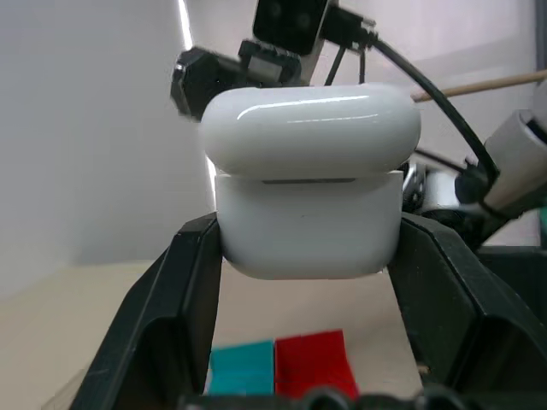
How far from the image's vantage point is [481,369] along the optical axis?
0.062 m

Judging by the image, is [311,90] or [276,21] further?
[276,21]

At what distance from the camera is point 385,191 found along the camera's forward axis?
0.084 metres

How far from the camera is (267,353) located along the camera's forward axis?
0.343m

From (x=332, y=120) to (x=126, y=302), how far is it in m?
0.054

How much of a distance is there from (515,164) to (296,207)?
24.8cm

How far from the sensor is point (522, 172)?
25.2cm

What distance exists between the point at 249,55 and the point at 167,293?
0.520 ft

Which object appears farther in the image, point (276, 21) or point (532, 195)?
point (532, 195)

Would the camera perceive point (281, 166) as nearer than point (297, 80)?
Yes

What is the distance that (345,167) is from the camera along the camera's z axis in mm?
74

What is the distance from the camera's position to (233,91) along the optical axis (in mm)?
76

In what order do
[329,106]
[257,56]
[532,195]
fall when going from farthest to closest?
1. [532,195]
2. [257,56]
3. [329,106]

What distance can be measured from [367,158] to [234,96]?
0.105ft

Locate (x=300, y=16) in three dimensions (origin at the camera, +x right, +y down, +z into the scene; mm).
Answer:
(14, -108, 189)

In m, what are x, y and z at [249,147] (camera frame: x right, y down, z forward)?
(-0.005, -0.013, 0.072)

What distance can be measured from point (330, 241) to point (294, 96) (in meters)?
0.037

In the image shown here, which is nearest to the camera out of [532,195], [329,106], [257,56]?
[329,106]

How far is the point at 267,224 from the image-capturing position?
8.7 cm

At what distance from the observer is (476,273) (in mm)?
64

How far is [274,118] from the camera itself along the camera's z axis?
0.231ft

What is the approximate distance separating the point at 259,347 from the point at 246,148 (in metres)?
0.313

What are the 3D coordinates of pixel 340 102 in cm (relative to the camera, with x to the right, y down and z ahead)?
(1.4, -2.2, 7.0)
